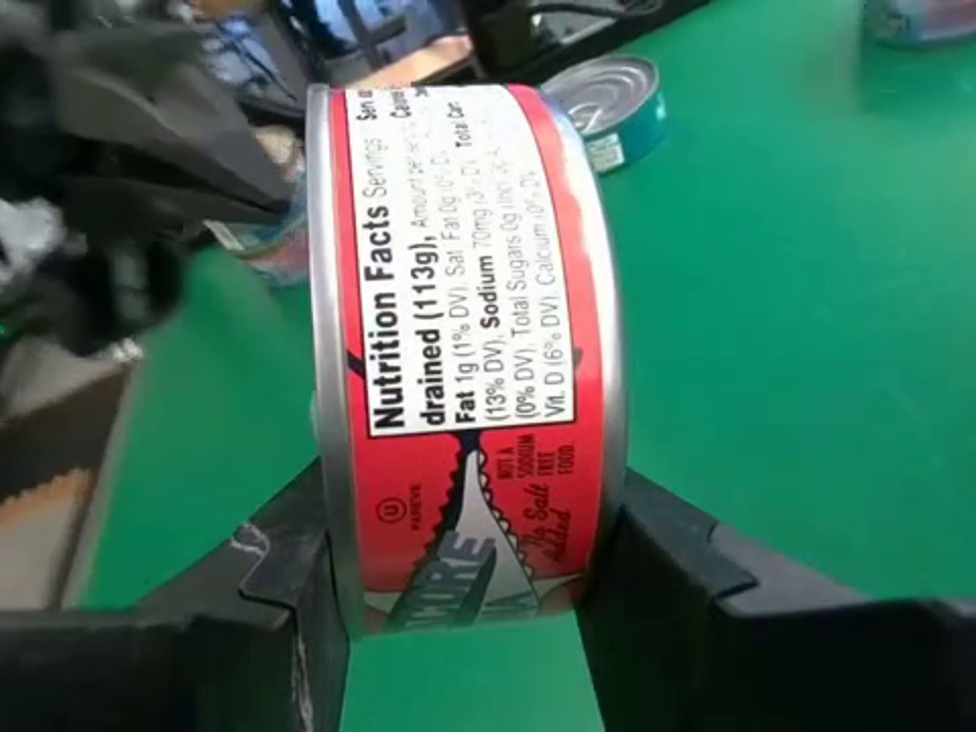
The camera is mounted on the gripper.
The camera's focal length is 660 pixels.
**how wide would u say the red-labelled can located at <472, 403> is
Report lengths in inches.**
I'd say 1.3 in.

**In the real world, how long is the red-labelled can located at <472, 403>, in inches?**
It measures roughly 2.7 in.

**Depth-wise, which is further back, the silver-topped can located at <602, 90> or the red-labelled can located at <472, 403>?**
The silver-topped can is further away.

